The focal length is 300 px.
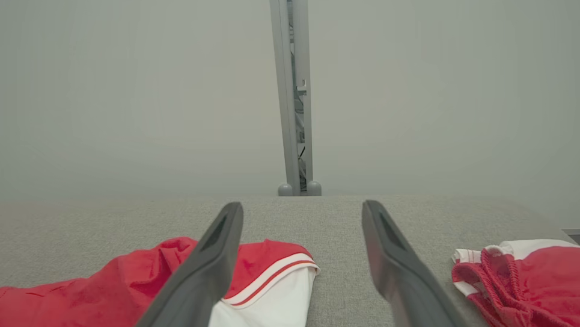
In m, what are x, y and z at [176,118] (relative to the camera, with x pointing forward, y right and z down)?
(0.742, -0.278, -0.108)

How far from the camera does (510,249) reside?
0.905 ft

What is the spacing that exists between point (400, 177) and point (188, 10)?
62.9cm

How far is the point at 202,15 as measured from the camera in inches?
25.39

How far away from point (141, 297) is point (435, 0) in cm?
70.2

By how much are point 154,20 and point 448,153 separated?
742mm

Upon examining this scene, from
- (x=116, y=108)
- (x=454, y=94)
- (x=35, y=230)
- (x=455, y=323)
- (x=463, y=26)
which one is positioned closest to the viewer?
(x=455, y=323)

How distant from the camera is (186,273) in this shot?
7.4 centimetres

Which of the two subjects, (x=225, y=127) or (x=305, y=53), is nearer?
(x=305, y=53)

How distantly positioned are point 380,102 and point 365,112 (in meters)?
0.04

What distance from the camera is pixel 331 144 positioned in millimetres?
753

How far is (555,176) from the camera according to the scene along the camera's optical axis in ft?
2.39

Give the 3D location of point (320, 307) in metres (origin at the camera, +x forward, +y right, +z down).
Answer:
(0.272, 0.028, 0.136)

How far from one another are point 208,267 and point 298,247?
0.771ft

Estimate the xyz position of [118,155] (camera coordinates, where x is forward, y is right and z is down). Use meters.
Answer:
(0.792, -0.452, -0.021)

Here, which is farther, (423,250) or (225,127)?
(225,127)

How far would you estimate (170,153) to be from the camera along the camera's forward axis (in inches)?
30.81

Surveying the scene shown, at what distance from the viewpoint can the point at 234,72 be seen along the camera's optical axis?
68.8cm

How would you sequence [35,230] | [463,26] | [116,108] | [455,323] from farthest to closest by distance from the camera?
[116,108] → [463,26] → [35,230] → [455,323]

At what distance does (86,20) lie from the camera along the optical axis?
66.3cm

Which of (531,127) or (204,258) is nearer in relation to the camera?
(204,258)

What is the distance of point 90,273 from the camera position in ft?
1.10

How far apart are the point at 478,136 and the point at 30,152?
1.16m
